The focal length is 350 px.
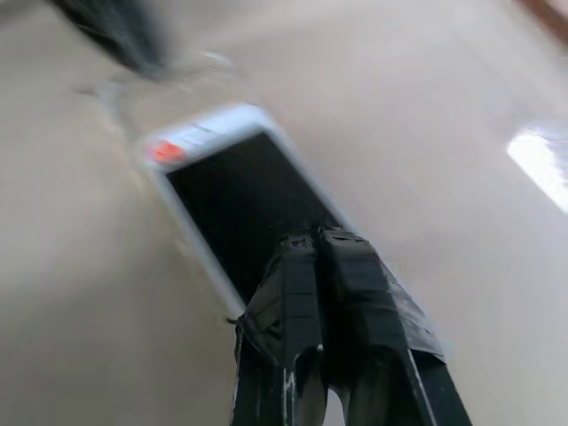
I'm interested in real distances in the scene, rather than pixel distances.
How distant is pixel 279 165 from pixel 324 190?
0.82 inches

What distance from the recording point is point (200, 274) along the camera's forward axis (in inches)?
4.63

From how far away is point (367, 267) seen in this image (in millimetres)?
68

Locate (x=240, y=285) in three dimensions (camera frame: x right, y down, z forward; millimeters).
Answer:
(-13, 24, 116)

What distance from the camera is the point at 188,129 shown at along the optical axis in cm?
14.2

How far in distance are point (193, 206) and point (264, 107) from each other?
0.184 ft

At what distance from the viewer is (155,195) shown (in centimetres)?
12.8

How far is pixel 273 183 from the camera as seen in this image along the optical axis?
0.138 m

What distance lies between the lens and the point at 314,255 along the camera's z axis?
0.247 feet

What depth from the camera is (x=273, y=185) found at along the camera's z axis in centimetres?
13.8

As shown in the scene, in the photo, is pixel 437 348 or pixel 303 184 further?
pixel 303 184

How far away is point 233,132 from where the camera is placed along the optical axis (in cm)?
14.5

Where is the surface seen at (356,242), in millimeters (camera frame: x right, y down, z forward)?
(17, 7, 78)

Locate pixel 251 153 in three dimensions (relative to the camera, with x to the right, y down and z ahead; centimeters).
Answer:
(-1.1, -2.4, 14.2)

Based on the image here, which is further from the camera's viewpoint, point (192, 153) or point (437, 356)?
point (192, 153)

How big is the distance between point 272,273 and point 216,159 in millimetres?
78

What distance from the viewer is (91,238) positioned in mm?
119

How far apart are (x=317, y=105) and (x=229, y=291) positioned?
0.094m

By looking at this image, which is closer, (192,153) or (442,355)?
(442,355)
